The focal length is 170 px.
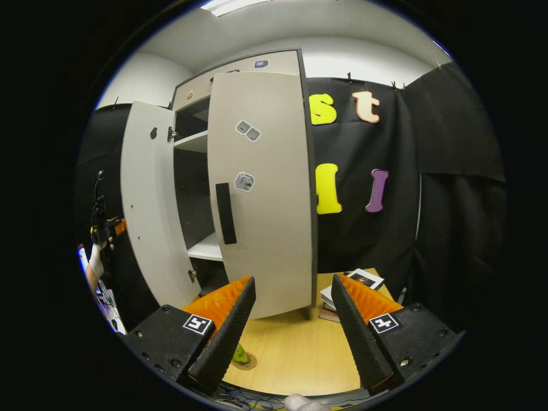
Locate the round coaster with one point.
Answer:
(248, 361)

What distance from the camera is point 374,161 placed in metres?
0.812

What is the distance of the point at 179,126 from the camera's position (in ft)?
1.743

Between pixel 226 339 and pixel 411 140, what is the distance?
1205 mm

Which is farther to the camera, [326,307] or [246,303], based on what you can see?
[326,307]

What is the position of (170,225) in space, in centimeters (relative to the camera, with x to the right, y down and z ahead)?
(-37.8, 7.3, 53.4)

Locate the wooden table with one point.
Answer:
(294, 354)

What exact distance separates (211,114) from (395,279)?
1402 millimetres

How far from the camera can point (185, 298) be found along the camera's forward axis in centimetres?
51.9

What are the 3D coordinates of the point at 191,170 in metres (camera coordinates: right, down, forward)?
(-0.354, -0.173, 0.659)

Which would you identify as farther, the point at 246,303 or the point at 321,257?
the point at 321,257

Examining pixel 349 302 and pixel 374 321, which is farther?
pixel 349 302

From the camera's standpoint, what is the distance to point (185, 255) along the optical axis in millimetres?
594

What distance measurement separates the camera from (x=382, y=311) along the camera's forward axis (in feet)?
0.223

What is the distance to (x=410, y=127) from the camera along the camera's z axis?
67.7 centimetres

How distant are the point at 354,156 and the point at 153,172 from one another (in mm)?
921

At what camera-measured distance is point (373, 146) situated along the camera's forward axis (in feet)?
2.609

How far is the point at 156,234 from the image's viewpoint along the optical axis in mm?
458

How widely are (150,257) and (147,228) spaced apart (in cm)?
10.7
